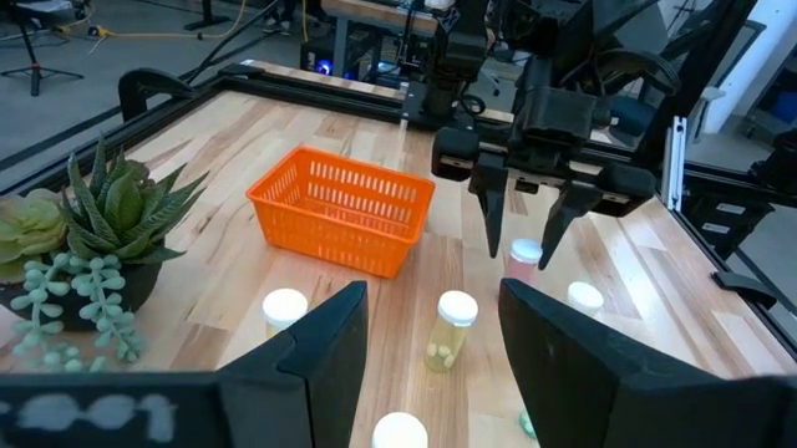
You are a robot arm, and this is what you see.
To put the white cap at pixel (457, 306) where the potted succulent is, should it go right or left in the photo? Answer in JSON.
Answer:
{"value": "left"}
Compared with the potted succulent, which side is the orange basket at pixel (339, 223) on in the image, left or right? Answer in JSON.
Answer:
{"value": "right"}
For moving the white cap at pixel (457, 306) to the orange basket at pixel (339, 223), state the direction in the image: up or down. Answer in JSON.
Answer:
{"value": "up"}
